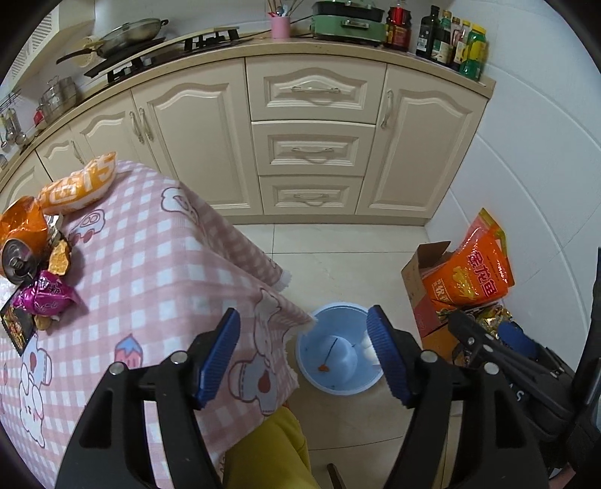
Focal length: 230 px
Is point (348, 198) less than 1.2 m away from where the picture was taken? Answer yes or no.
yes

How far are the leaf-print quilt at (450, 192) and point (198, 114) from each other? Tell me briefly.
I can't tell, because I don't see any leaf-print quilt.

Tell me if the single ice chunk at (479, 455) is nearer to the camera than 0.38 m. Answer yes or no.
No single ice chunk in view, so I can't say.

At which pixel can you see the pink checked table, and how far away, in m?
(150, 263), 0.141 m

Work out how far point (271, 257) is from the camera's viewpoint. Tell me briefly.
That's 0.989 m.

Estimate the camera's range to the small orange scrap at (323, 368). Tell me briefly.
I'd say 0.721 m.

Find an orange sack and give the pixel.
(477, 271)

